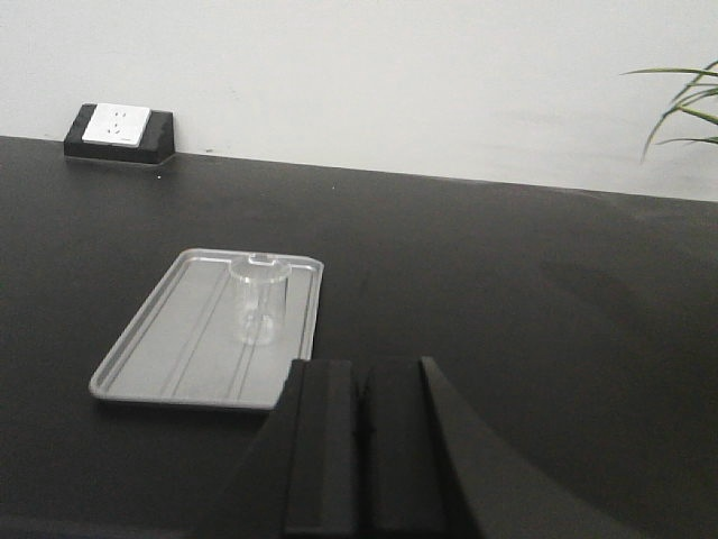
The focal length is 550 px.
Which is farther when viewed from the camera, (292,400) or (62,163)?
(62,163)

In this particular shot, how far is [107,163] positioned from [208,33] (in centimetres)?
26.1

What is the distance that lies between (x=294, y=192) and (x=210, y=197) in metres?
0.12

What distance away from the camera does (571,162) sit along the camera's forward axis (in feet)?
3.19

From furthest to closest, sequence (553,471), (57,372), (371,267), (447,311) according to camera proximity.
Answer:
(371,267), (447,311), (57,372), (553,471)

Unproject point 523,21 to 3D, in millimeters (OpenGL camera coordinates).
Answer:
(261, 362, -882)

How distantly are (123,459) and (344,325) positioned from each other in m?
0.21

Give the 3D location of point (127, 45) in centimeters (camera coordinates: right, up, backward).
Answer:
(-37.0, 33.2, -90.3)

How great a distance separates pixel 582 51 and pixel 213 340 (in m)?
0.77

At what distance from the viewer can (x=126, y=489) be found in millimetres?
314

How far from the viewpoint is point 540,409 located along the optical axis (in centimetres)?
41.2

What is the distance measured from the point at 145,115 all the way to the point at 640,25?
31.68 inches

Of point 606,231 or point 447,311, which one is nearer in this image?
point 447,311

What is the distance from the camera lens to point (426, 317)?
521 mm

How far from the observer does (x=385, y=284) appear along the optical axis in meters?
0.57

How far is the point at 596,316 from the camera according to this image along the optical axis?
55.6 centimetres

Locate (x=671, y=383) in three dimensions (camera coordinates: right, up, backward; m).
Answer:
(0.258, -0.108, -0.460)

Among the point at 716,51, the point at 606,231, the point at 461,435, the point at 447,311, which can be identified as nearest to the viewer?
the point at 461,435

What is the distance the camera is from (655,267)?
68.9 cm

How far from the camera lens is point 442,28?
2.911 ft

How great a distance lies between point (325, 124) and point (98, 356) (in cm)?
62.2

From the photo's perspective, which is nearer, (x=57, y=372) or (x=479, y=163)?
(x=57, y=372)

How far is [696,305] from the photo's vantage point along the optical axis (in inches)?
23.60
